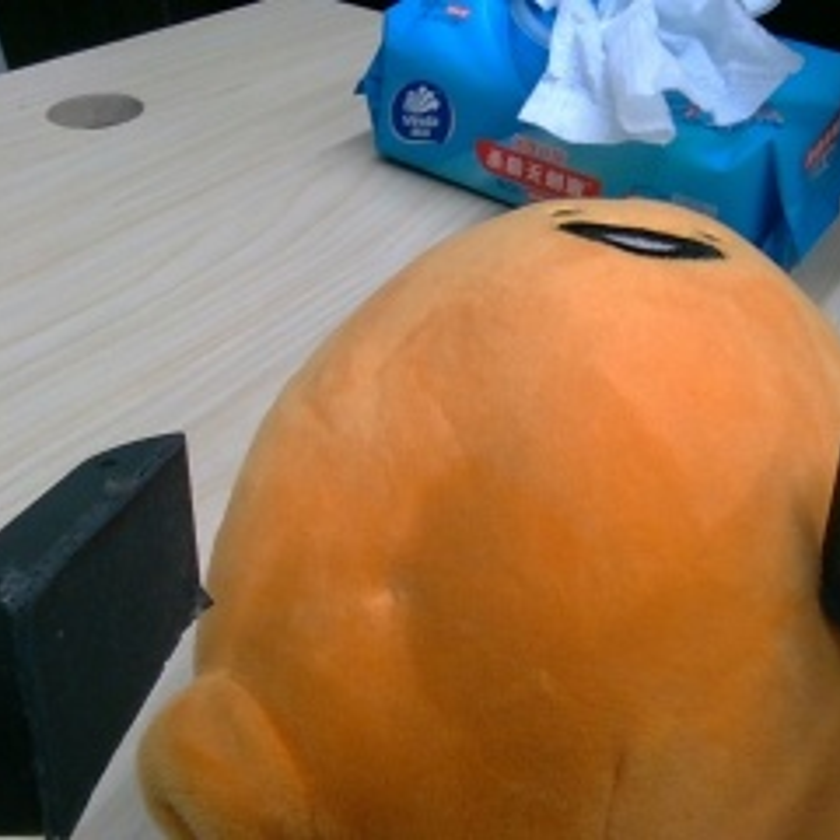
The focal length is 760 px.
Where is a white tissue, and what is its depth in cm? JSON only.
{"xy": [635, 47], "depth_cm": 28.2}
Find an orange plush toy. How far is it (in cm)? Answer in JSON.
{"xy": [526, 652], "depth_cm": 8.0}
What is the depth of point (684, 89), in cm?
27.5
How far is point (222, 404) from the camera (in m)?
0.25
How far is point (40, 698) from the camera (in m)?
0.06
